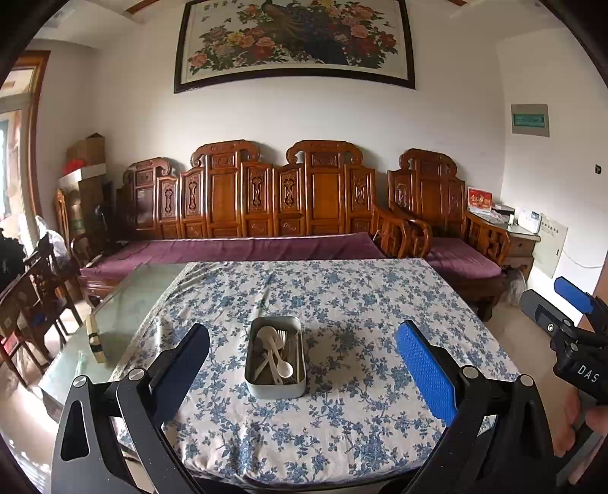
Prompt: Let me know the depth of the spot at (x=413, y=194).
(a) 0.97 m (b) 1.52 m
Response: (b)

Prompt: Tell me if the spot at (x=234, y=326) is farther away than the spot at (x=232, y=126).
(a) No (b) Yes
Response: (a)

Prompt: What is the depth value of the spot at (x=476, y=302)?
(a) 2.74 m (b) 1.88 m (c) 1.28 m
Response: (c)

